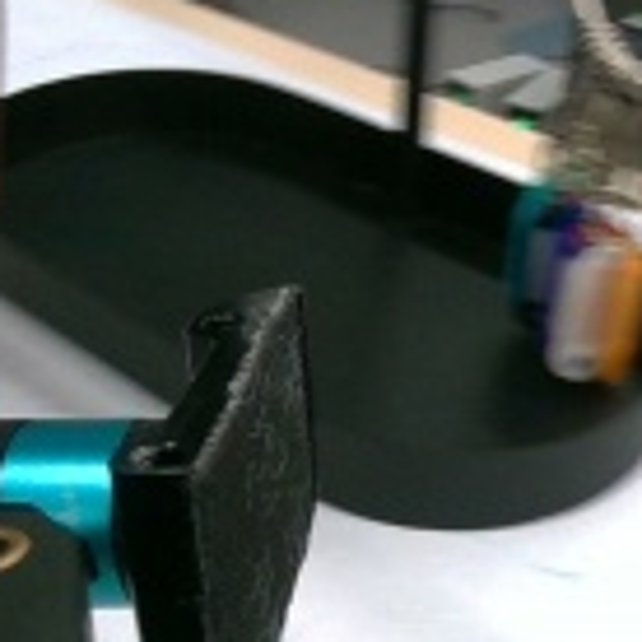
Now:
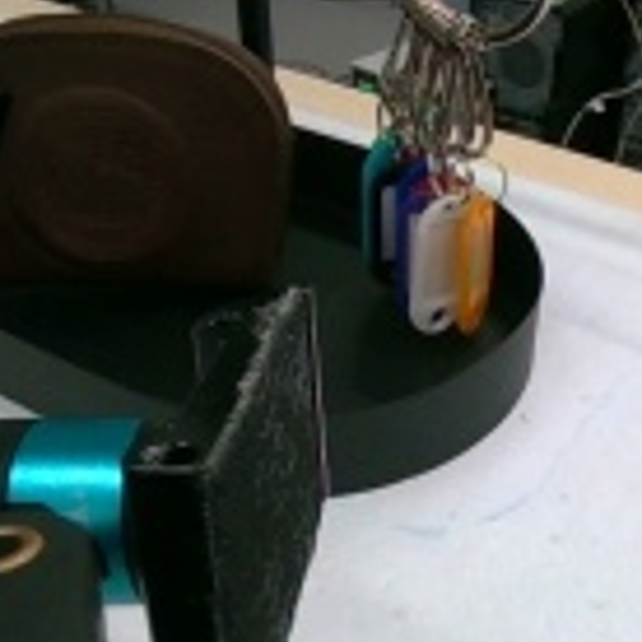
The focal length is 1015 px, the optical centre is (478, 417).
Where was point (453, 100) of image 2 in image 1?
[621, 149]
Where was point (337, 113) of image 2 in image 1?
[468, 139]
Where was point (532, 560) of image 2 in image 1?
out of view
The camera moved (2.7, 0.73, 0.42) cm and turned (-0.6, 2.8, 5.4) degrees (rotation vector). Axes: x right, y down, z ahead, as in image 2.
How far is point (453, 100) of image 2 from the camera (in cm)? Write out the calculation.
Match in image 1: (621, 149)
Lens distortion: small
Without the rotation = (621, 149) rotated by (0.6, -2.8, -5.4) degrees = (545, 129)
Disparity in x = 545 - 453 = 92 px
Pixels from centre = 545 - 478 = 67 px
Depth = (focal length × move right - pixels from centre × move ahead) / disparity = (1015 × 2.7 - 67 × 0.42) / 92 = (2740.5 - 28.14) / 92 = 2712.36 / 92 = 29.5 cm
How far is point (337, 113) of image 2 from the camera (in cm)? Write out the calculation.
Match in image 1: (468, 139)
Lens distortion: small
Without the rotation = (468, 139) rotated by (0.6, -2.8, -5.4) degrees = (392, 131)
Disparity in x = 392 - 337 = 55 px
Pixels from centre = 392 - 478 = -86 px
Depth = (focal length × move right - pixels from centre × move ahead) / disparity = (1015 × 2.7 - (-86) × 0.42) / 55 = (2740.5 - (-36.12)) / 55 = 2776.62 / 55 = 50.5 cm
